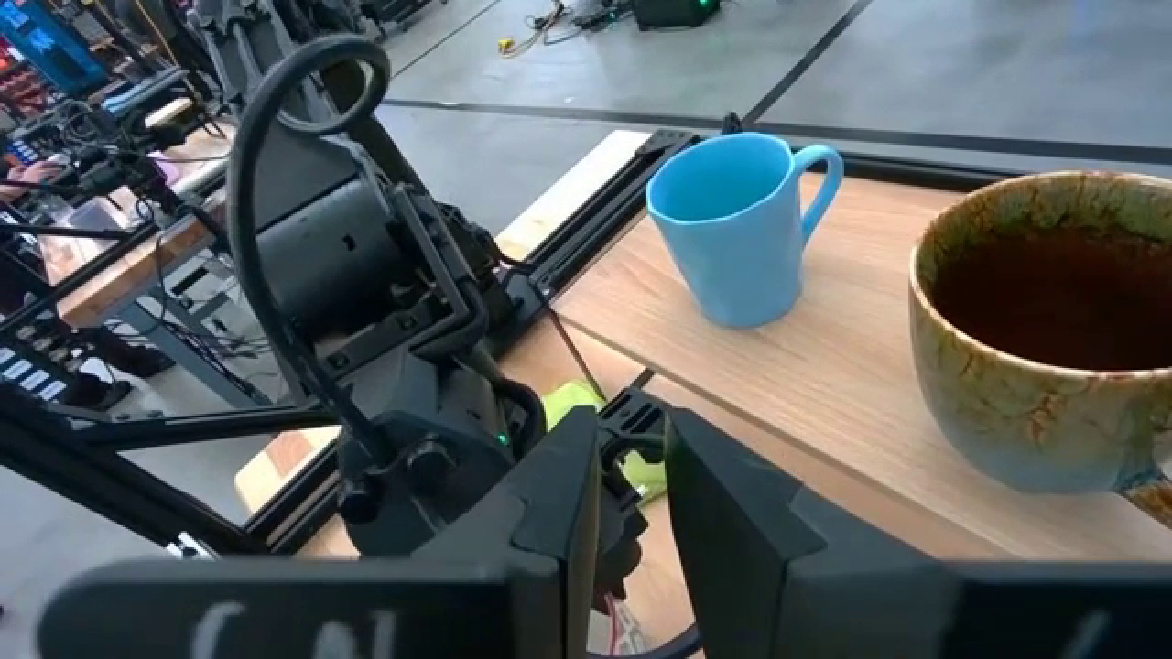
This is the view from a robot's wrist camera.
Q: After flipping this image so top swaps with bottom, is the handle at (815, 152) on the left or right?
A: right
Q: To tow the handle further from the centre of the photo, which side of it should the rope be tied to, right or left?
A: right
